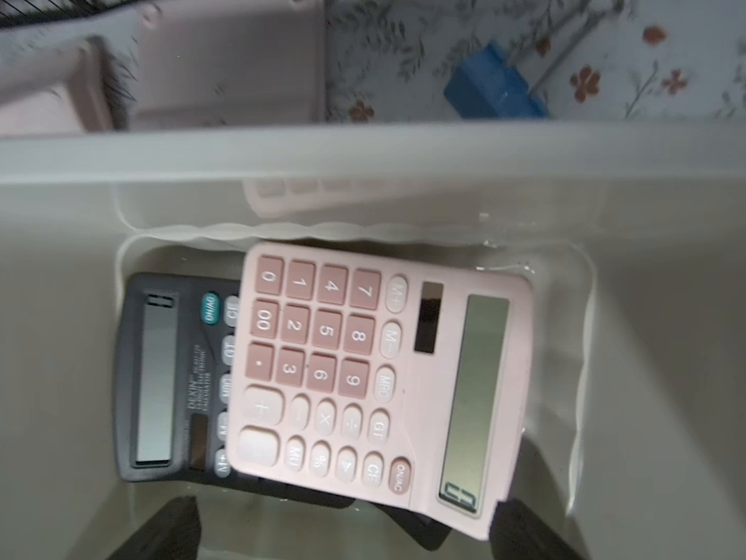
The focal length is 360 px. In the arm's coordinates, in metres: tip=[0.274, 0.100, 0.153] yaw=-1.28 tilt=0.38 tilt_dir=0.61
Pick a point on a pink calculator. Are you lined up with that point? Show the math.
Pink calculator: pixel (386, 351)
Going straight down, the gripper lands at: (371, 404)
Error right in the image ≈ 0.007 m
Error up in the image ≈ 0.025 m
Image right, in the arm's axes = (cos(yaw), sin(yaw)) = (cos(-1.28), sin(-1.28)) = (0.287, -0.958)
Image up, in the arm's axes = (-sin(yaw), cos(yaw)) = (0.958, 0.287)
Move = error right × image right + error up × image up = 0.007 × (0.287, -0.958) + 0.025 × (0.958, 0.287) = (0.026, 0.000) m
New position = tip + move = (0.274, 0.100) + (0.026, 0.000) = (0.300, 0.100) m
Length of the move = √(0.026² + 0.000²) = 0.026 m
Lined up (within 0.02 m)? 0.026 ≥ 0.02, so no
